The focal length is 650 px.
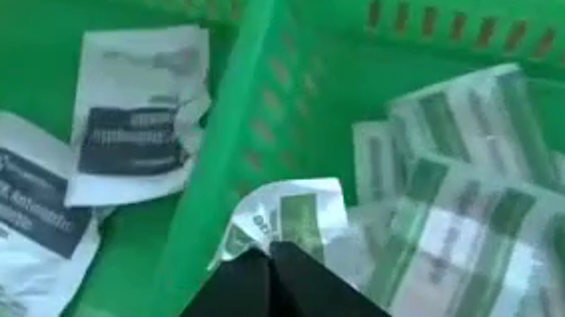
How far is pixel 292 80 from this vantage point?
15.6 centimetres

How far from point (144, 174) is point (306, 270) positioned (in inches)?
3.72

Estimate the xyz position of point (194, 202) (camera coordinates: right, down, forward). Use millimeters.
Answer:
(-17, 8, 124)

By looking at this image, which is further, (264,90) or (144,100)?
(144,100)

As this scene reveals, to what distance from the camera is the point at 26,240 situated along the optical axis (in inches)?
6.91

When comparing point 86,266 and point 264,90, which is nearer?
point 264,90

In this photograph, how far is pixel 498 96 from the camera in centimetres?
17.3

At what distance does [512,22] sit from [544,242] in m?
0.053

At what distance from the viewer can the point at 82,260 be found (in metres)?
0.174

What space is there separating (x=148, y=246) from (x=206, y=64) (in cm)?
5.3

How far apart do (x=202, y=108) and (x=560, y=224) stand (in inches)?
3.72

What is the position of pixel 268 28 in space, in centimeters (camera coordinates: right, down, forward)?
(-0.3, -2.6, 13.0)

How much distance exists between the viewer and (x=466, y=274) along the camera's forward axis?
6.32 inches

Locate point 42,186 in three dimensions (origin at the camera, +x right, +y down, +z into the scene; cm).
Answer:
(-6.9, 0.8, 18.0)

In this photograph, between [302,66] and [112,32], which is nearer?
[302,66]

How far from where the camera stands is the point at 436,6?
16.3 centimetres

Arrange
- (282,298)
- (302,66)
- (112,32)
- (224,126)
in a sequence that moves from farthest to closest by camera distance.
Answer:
(112,32) → (302,66) → (224,126) → (282,298)

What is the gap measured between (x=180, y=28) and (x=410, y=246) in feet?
0.288

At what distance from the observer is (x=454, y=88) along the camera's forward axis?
174 mm

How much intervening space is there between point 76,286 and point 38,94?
6.1 cm

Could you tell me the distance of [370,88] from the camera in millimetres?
182

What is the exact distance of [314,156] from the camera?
7.01 inches

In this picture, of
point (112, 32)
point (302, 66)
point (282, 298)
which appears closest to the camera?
point (282, 298)
